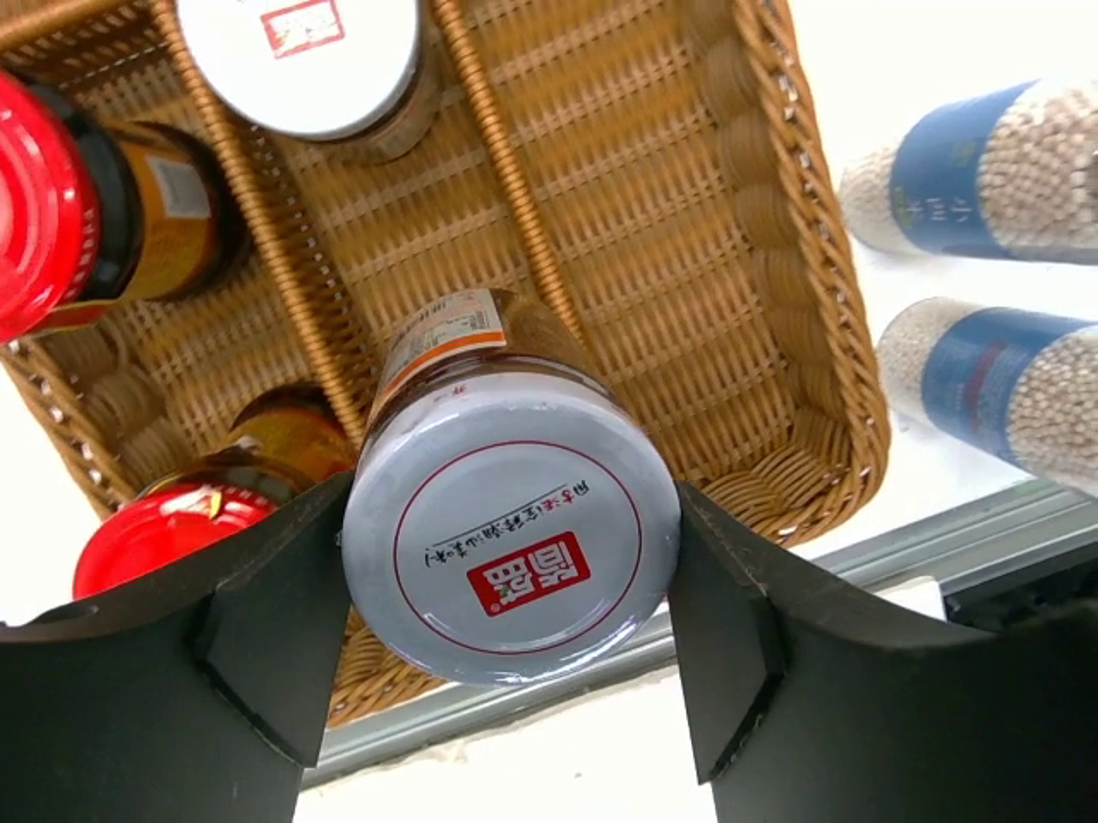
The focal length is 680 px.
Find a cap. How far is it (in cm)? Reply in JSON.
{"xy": [512, 515], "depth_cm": 11.5}
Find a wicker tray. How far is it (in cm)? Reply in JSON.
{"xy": [620, 163], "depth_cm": 28.1}
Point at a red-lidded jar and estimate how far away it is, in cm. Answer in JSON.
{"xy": [287, 444], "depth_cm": 22.0}
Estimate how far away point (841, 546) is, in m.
0.347
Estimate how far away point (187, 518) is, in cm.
16.5
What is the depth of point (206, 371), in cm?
29.2
